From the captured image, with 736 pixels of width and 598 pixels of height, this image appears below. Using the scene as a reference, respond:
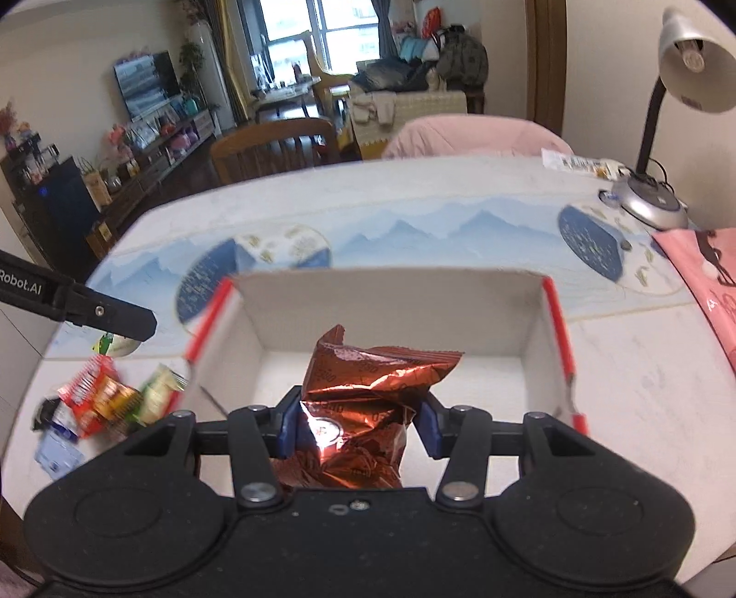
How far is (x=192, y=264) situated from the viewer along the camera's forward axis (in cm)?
52.0

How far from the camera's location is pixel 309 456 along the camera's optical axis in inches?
4.39

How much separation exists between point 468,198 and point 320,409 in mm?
510

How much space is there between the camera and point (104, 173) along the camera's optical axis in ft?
7.23

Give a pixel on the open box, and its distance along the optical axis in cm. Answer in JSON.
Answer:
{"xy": [391, 313], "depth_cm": 30.2}

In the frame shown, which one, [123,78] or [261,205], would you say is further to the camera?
[123,78]

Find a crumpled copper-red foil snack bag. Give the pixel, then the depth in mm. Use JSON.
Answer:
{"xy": [364, 391], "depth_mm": 120}

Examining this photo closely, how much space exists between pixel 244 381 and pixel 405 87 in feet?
6.88

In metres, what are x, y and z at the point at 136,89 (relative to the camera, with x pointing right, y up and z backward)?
(-2.405, 2.401, -2.464)

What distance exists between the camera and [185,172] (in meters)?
3.10

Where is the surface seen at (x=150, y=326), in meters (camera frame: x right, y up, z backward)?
(-0.111, -0.007, -0.156)

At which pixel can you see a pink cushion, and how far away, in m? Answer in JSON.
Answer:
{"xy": [474, 136], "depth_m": 0.732}

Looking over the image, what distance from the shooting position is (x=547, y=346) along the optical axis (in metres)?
0.23

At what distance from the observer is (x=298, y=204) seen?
1.942 feet

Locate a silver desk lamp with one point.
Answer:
[653,203]

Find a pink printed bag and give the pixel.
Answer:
[709,285]

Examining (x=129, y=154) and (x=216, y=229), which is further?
(x=129, y=154)

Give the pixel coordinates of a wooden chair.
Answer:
(272, 147)

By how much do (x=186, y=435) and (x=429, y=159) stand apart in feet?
2.31

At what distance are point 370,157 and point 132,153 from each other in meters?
2.41

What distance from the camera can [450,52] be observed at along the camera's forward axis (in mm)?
1542

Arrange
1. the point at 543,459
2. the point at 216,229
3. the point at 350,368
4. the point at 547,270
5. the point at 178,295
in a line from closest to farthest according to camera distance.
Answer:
the point at 543,459 < the point at 350,368 < the point at 547,270 < the point at 178,295 < the point at 216,229

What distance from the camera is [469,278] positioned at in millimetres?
263
